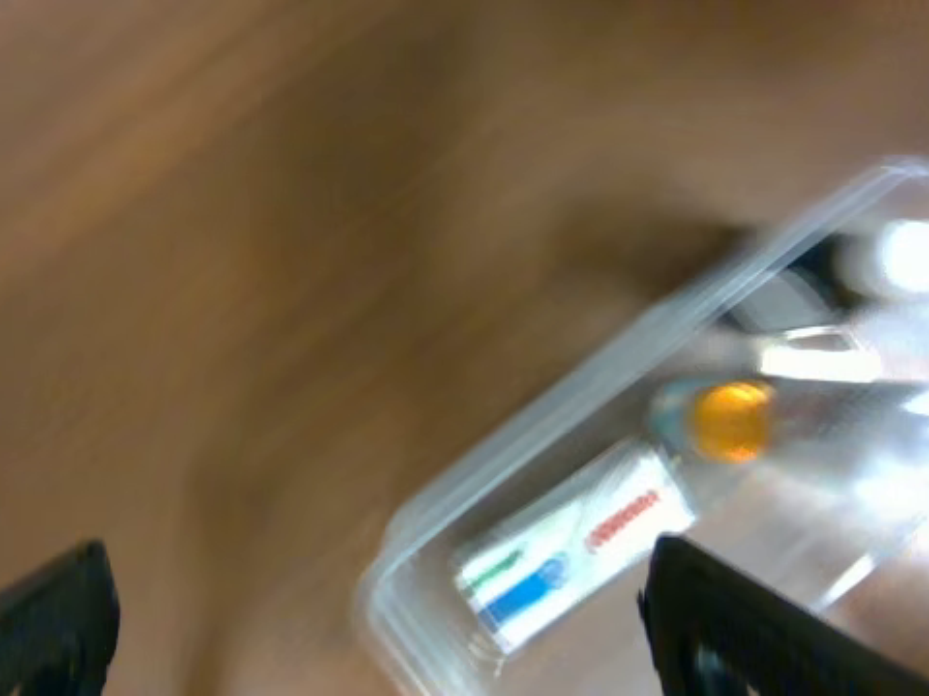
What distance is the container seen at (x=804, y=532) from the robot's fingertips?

0.376m

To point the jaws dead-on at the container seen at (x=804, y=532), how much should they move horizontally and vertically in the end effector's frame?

right: 0.246m and down: 0.187m

